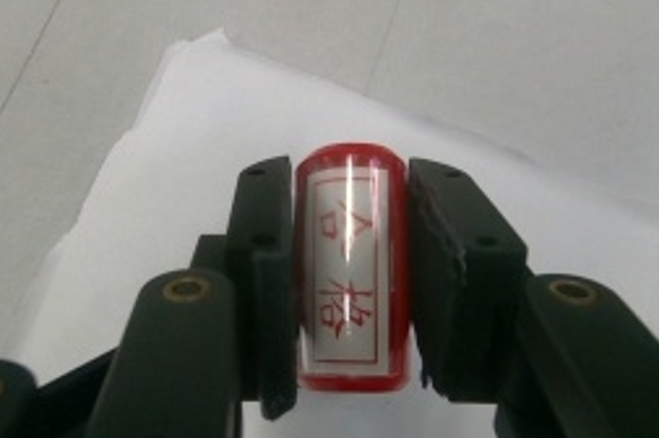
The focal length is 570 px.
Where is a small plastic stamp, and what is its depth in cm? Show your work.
Pixel: (352, 267)
Edges: (351, 144), (351, 392)
Span in the image = 392 - 144 = 248 px
Physical span ~ 4.6 cm
Distance from the camera = focal length * physical span / span in the image = 570 * 4.6 / 248 = 10.6 cm
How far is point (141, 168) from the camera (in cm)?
14.6
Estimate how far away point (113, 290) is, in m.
0.14
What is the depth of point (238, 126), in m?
0.15
